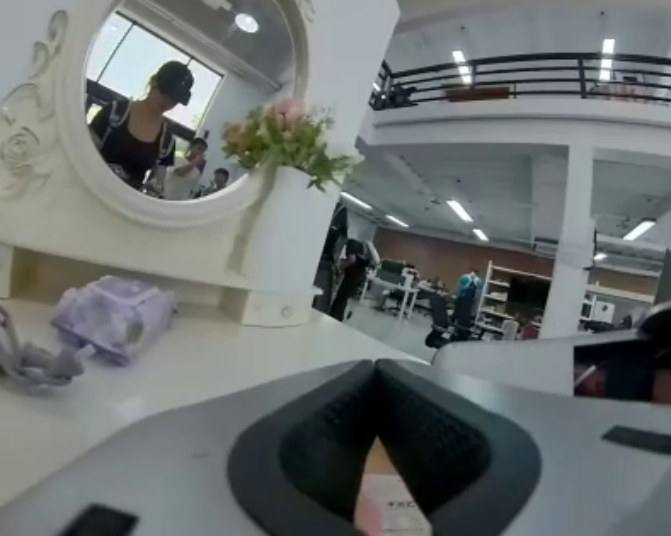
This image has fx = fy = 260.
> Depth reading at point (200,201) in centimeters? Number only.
47.1
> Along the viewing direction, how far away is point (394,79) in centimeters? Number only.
315.9
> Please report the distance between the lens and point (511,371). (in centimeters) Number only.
9.3
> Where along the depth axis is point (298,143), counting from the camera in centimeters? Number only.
46.3
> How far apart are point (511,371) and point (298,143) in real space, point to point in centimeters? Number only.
49.1
